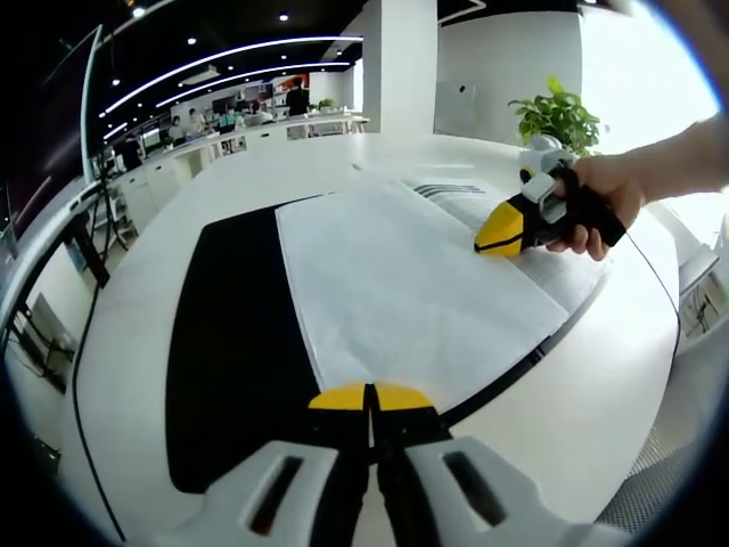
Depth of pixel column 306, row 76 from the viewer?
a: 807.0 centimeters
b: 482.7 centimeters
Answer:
b: 482.7 centimeters
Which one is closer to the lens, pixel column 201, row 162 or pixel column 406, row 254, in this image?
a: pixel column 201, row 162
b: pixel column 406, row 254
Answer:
b: pixel column 406, row 254
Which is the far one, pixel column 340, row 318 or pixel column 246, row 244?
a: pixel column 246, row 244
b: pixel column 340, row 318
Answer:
a: pixel column 246, row 244
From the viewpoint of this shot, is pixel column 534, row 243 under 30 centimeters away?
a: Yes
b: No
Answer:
a: Yes
